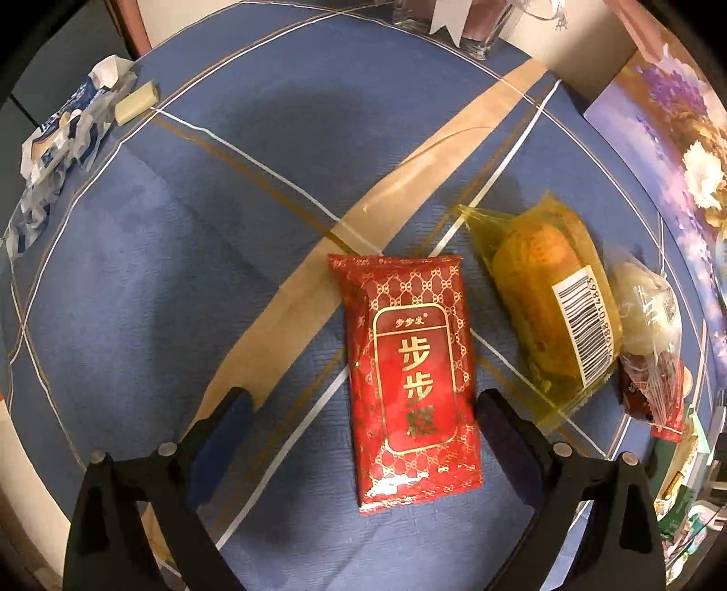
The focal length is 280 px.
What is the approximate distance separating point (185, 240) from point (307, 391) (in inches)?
3.89

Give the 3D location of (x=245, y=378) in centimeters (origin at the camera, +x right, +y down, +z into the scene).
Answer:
(-5.2, 3.0, 11.5)

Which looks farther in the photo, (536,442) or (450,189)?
(450,189)

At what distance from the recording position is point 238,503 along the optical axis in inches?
4.12

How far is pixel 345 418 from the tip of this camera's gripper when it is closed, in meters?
0.02

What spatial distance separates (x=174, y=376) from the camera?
11.1 centimetres

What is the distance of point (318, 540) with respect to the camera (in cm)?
10.5

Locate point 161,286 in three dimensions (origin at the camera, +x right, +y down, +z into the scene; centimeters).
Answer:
(-10.3, -1.3, 11.6)

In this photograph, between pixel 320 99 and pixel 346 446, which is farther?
pixel 320 99

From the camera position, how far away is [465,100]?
0.496 feet

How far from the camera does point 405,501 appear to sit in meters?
0.10

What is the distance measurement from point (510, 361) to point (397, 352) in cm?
6.5

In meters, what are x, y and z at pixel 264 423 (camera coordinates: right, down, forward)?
(-0.044, 0.050, 0.112)

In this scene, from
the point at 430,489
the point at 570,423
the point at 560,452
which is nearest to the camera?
the point at 560,452

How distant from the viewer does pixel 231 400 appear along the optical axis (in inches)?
3.67

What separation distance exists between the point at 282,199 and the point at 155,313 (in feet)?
0.29

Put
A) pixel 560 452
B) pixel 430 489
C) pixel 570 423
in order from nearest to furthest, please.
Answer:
pixel 560 452 → pixel 430 489 → pixel 570 423

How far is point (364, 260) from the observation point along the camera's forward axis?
0.12 metres

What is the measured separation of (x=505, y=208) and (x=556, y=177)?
0.07 metres

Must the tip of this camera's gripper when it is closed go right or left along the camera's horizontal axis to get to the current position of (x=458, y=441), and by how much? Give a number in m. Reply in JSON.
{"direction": "right", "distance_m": 0.041}

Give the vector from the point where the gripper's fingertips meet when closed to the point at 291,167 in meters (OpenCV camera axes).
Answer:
(-0.037, -0.111, 0.000)

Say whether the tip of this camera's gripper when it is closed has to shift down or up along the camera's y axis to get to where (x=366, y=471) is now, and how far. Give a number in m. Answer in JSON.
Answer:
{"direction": "down", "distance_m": 0.031}

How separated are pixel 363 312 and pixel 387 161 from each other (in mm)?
87

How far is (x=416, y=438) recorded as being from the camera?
0.10 meters

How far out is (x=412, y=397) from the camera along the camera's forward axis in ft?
0.34

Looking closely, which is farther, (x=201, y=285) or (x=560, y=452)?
(x=201, y=285)

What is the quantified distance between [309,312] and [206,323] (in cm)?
5.0
